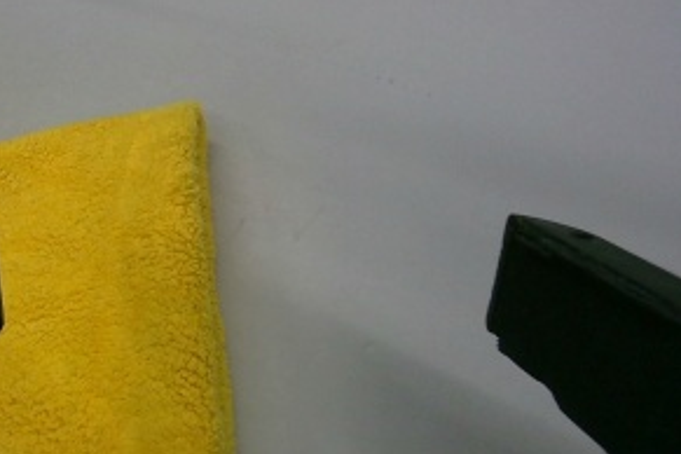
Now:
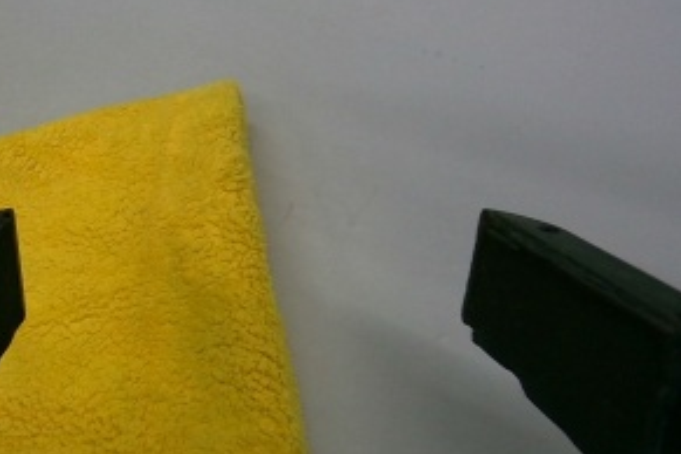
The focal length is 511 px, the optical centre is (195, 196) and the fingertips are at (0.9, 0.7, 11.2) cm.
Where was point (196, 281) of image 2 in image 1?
[141, 287]
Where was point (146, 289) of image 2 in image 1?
[97, 292]
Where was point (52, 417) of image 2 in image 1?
[3, 408]
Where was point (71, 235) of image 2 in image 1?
[35, 241]
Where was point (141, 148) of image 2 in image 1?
[104, 162]
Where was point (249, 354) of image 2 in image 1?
[180, 354]
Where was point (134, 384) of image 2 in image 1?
[79, 380]
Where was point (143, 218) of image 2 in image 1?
[101, 227]
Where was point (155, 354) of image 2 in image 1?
[100, 353]
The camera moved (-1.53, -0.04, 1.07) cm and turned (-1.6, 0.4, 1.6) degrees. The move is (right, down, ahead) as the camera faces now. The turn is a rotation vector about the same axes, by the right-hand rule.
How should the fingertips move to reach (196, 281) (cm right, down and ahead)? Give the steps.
Match in image 1: (141, 287)
Lens distortion: small
Without the rotation = (141, 287) rotated by (1.6, -0.4, -1.6) degrees = (140, 274)
Parallax in x = 140 - 196 = -56 px
Pixels from centre = 140 - 195 = -55 px
Depth = (focal length * move right - pixels from centre * move ahead) / parallax = (511 * (-1.53) - (-55) * 1.07) / (-56) = (-781.83 - (-58.85)) / (-56) = -722.98 / (-56) = 12.9 cm
Right of the camera = (x - centre x) * depth / focal length = (196 - 195) * 12.9 / 511 = 0.0 cm
Down from the camera = (y - centre y) * depth / focal length = (281 - 196) * 12.9 / 511 = 2.1 cm
Offset = (right, down, depth) - fingertips = (0.0, 2.1, 12.9) - (0.9, 0.7, 11.2) = (-0.9, 1.4, 1.7) cm
Between the fingers? no
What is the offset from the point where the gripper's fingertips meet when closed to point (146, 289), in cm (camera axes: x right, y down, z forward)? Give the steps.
Match in image 1: (97, 292)
Lens distortion: small
Without the rotation = (97, 292) rotated by (1.6, -0.4, -1.6) degrees = (96, 280)
Parallax in x = 96 - 146 = -50 px
Pixels from centre = 96 - 195 = -99 px
Depth = (focal length * move right - pixels from centre * move ahead) / parallax = (511 * (-1.53) - (-99) * 1.07) / (-50) = (-781.83 - (-105.93)) / (-50) = -675.9 / (-50) = 13.5 cm
Right of the camera = (x - centre x) * depth / focal length = (146 - 195) * 13.5 / 511 = -1.3 cm
Down from the camera = (y - centre y) * depth / focal length = (289 - 196) * 13.5 / 511 = 2.5 cm
Offset = (right, down, depth) - fingertips = (-1.3, 2.5, 13.5) - (0.9, 0.7, 11.2) = (-2.2, 1.8, 2.3) cm
Between the fingers? no
